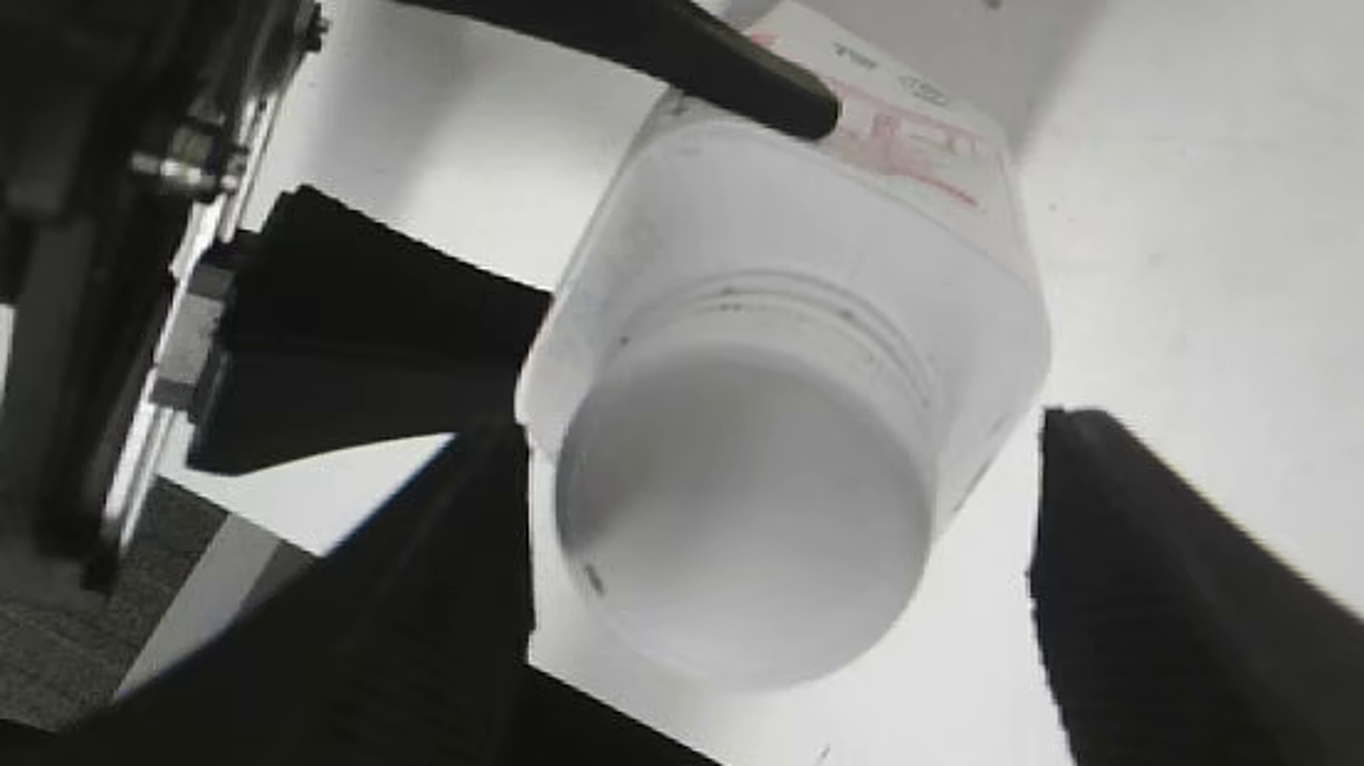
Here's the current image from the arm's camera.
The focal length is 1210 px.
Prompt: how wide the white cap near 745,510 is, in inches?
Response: 1.5

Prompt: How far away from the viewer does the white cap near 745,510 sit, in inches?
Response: 4.7

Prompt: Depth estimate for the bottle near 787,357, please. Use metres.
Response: 0.118

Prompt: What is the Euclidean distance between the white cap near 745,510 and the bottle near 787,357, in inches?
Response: 0.6

